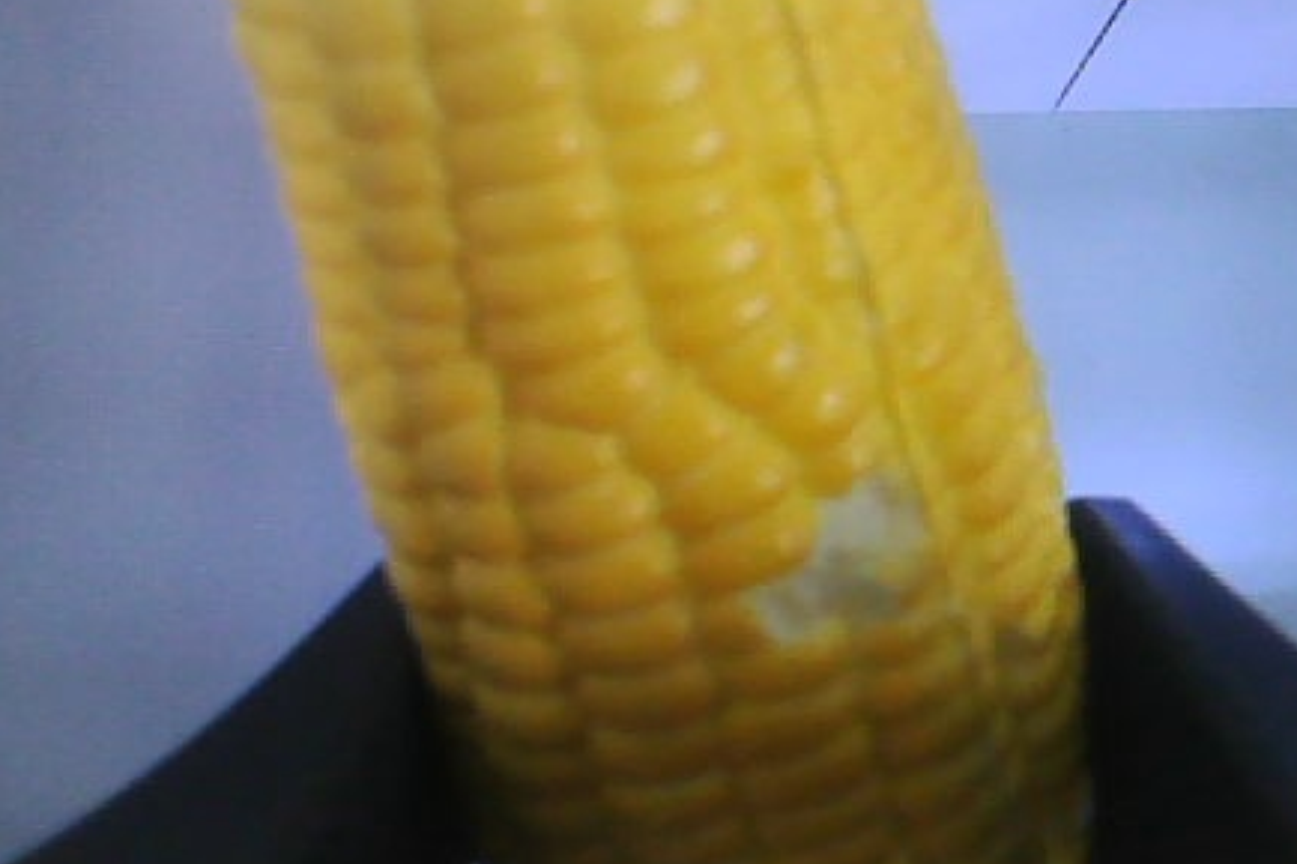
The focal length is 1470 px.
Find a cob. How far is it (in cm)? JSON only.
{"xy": [673, 345], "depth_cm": 8.4}
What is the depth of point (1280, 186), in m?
1.116
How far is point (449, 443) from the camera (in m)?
0.086
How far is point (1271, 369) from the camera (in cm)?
125.9
